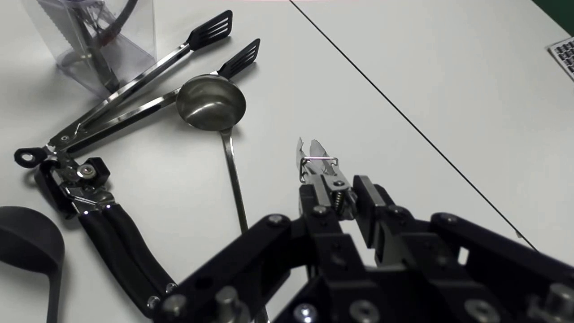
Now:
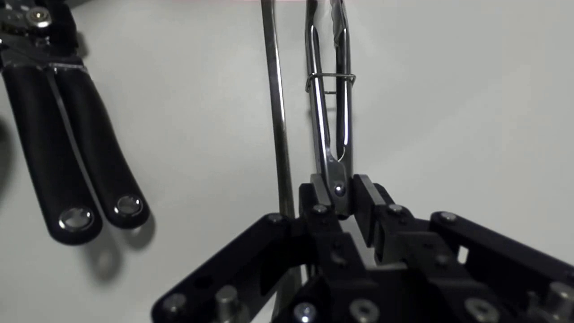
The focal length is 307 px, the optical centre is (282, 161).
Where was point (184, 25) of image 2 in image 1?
[177, 166]
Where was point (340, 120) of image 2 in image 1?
hidden
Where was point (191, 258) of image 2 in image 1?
hidden
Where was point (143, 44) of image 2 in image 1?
[150, 179]
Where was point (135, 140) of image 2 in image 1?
[157, 245]
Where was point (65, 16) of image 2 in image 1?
[103, 167]
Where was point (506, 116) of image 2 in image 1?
hidden
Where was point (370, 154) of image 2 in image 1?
hidden
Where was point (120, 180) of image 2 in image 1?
[160, 274]
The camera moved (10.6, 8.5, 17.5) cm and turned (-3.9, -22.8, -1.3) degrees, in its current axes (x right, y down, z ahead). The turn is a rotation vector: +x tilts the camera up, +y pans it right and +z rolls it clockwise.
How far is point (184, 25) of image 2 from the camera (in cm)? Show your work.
Same point in image 1: (177, 166)
Lens distortion: small
Corrected for the turn = (177, 166) rotated by (3.9, 22.8, 1.3) degrees = (303, 144)
Shift in x = 303 − 184 = 119 px
Pixels from centre = 303 − 282 = 21 px
Depth = (focal length × move right − pixels from centre × move ahead) ÷ shift = (307 × 10.6 − 21 × 17.5) ÷ 119 = (3254.2 − 367.5) ÷ 119 = 2886.7 ÷ 119 = 24.3 cm
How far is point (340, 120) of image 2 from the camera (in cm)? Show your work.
Same point in image 1: hidden, so can't triangulate
Estimated depth ≈ 18.6 cm
